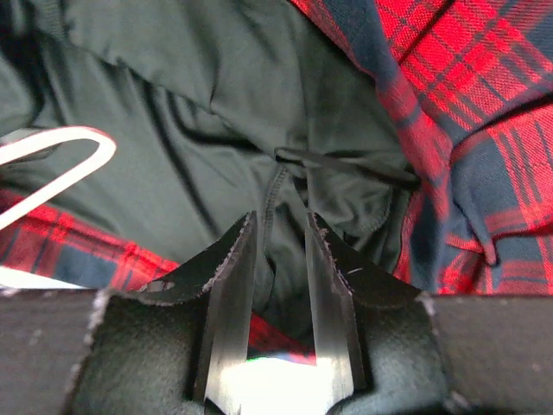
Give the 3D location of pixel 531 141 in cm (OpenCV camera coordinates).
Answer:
(11.6, -2.3, 15.0)

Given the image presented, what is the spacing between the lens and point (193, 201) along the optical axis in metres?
0.218

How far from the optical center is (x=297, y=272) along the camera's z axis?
0.744ft

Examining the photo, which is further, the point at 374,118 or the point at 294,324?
the point at 294,324

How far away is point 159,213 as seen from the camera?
234 mm

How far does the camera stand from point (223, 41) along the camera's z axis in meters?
0.160

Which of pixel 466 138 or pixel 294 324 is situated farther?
pixel 294 324

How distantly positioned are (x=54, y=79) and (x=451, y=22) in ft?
0.670

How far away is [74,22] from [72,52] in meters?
0.028

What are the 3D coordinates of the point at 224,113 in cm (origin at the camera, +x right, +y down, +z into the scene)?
(-2.8, -4.1, 17.3)

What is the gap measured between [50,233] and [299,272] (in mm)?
193

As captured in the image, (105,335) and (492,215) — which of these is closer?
(105,335)

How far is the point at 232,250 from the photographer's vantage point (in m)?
0.102

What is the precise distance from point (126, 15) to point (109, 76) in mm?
43

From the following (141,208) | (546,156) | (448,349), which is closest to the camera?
(448,349)

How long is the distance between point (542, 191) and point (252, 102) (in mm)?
150

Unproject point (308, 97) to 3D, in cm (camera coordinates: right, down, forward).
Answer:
(1.4, -4.6, 15.9)

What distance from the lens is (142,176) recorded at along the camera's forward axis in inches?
8.56

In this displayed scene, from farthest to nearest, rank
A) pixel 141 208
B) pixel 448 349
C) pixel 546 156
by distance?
pixel 141 208 > pixel 546 156 > pixel 448 349

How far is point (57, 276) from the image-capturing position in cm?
26.3

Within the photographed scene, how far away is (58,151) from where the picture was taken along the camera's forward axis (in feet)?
0.702

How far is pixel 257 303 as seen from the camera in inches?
9.78

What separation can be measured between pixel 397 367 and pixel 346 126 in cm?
13.2
